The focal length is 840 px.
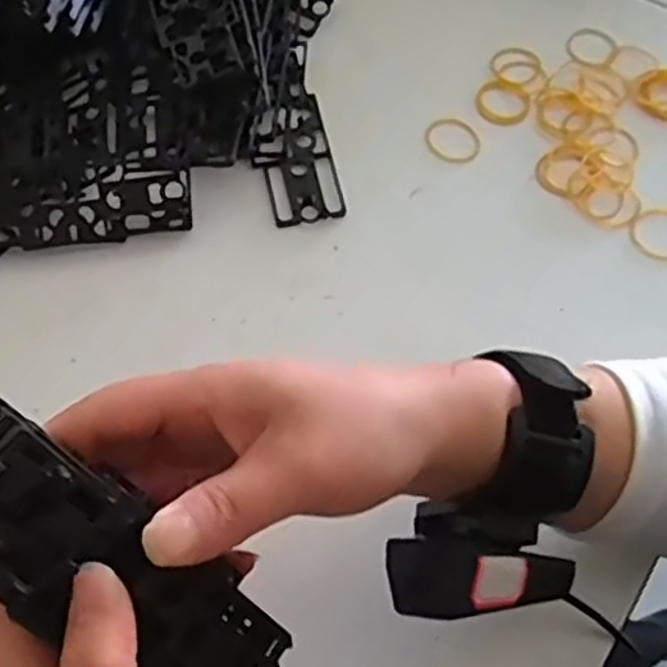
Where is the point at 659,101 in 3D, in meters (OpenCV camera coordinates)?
(0.186, -0.132, 0.508)

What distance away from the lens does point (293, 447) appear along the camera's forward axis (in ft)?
0.811

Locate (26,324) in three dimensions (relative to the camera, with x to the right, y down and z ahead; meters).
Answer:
(-0.157, -0.003, 0.416)

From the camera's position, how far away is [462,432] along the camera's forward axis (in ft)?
0.906

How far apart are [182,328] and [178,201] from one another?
70mm

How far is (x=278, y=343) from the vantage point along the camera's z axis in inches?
16.62

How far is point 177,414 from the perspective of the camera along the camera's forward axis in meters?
0.257

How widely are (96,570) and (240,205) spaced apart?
0.271 m

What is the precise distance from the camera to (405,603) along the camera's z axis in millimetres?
302

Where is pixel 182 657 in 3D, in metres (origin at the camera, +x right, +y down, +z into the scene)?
(-0.046, 0.098, 0.245)

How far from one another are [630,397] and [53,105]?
0.344 metres

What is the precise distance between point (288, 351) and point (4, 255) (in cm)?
15.7

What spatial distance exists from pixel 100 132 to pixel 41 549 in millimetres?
303

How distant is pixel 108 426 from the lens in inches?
10.14

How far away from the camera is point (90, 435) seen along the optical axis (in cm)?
25.8

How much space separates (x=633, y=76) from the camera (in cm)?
52.0

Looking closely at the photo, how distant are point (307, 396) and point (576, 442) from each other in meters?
0.102

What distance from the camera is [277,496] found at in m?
0.243
